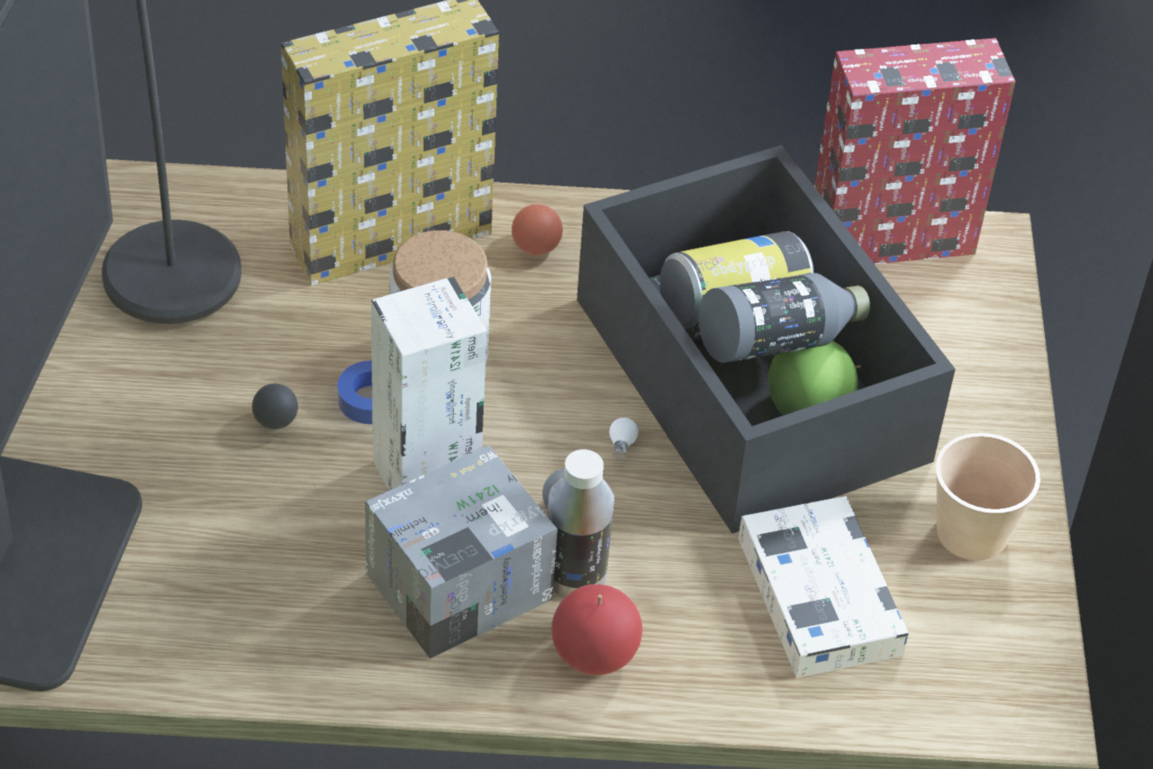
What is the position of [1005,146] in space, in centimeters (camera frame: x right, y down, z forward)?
(61.3, -34.0, 368.9)

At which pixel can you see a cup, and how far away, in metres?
(982, 493), 2.201 metres

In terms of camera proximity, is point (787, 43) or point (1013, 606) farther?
point (787, 43)

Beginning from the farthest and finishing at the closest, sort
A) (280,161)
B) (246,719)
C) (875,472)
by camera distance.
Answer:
(280,161) > (875,472) > (246,719)

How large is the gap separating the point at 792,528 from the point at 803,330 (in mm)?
166

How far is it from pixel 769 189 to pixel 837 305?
209 millimetres

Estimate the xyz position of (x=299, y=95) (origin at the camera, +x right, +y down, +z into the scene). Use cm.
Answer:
(-23.6, -24.6, 219.9)

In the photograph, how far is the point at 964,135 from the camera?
230.3 centimetres

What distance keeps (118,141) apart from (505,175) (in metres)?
0.543

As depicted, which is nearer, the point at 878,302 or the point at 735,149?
the point at 878,302

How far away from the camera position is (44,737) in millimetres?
2930

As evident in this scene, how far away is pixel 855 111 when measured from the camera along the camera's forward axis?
2.256 m

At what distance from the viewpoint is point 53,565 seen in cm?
211.0

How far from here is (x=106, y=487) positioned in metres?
2.168

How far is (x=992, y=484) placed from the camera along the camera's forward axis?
2.192m

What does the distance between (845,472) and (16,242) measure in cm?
71.7

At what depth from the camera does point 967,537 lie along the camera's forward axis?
214.7 cm

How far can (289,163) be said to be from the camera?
2297mm
